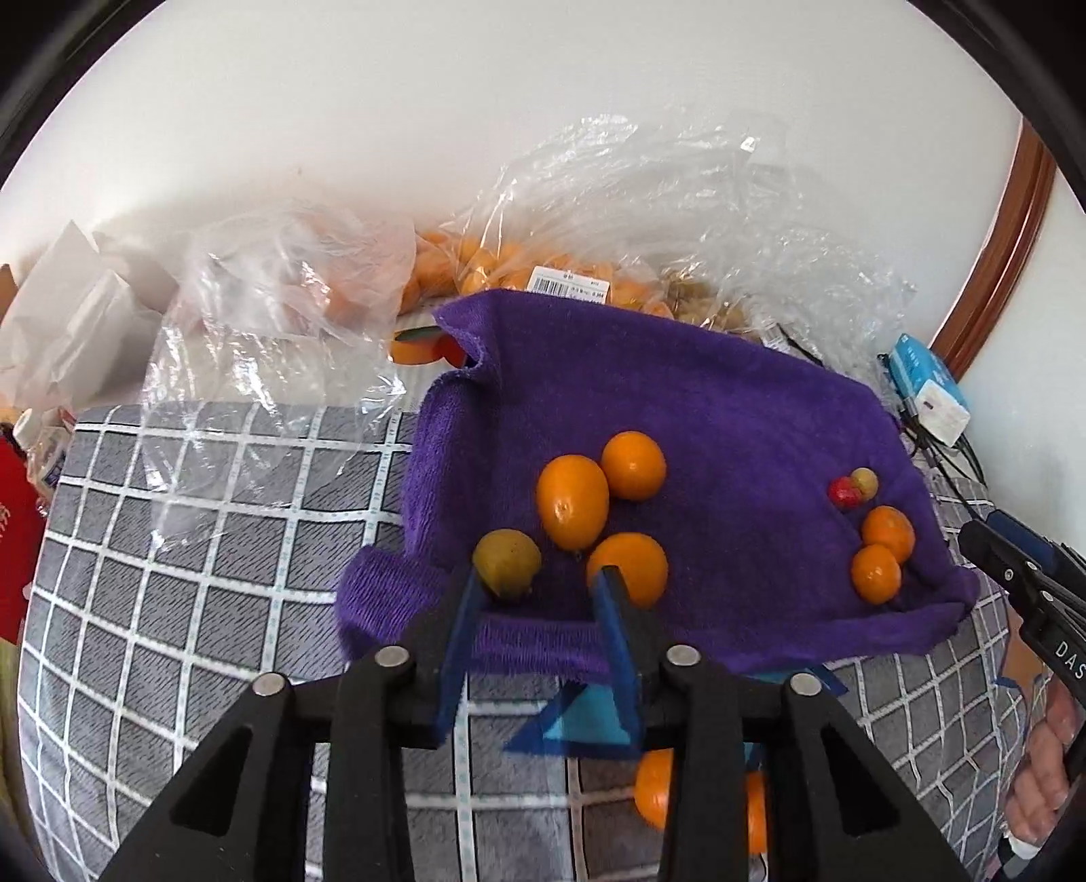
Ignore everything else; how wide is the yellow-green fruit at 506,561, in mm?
About 24 mm across.

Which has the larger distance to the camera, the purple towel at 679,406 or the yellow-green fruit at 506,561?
The purple towel, it's more distant.

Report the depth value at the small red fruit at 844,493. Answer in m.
Depth: 0.215 m.

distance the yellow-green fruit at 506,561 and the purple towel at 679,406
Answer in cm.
About 16.3 cm.

